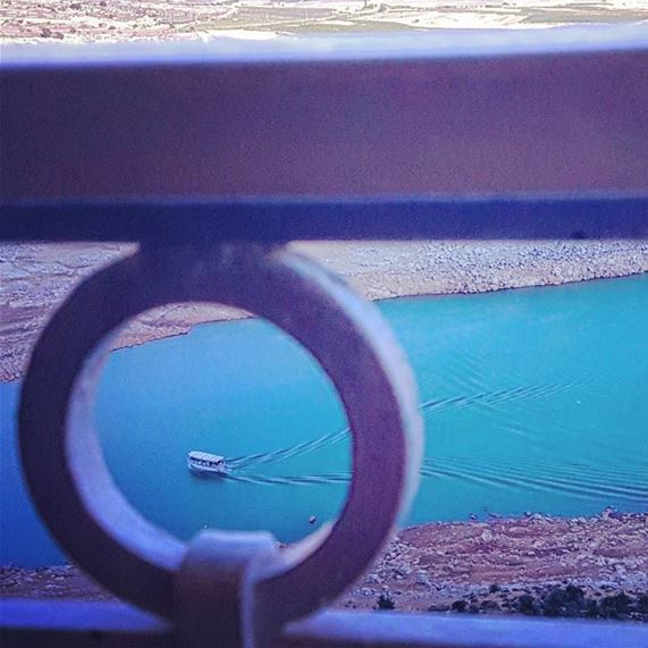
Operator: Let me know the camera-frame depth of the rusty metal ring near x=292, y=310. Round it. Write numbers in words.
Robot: fifteen inches
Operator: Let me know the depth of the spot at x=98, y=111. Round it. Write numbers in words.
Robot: sixteen inches
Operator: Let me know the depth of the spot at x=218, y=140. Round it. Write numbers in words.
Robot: sixteen inches
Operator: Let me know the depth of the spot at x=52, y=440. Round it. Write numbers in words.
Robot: sixteen inches
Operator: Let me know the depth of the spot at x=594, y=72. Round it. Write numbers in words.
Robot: fifteen inches
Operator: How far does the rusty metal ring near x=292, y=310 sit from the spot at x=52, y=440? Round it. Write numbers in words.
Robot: three inches
